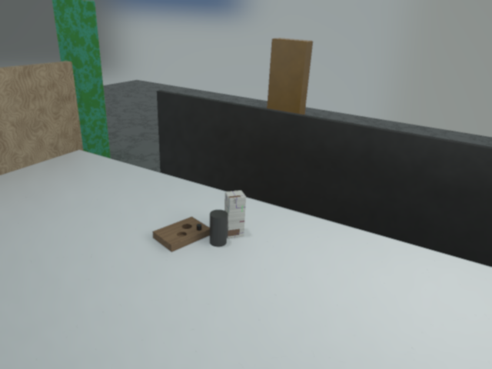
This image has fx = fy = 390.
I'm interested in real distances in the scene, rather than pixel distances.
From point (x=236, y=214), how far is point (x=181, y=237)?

10.5 cm

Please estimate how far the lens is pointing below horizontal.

24°

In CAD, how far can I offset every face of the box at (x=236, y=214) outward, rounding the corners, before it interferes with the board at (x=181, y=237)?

2.5 cm

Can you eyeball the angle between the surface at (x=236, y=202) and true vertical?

0°

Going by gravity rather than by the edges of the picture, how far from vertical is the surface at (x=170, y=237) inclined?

90°

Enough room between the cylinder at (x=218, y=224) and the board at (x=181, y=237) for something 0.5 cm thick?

yes

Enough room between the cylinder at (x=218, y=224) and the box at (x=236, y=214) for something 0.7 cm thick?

no

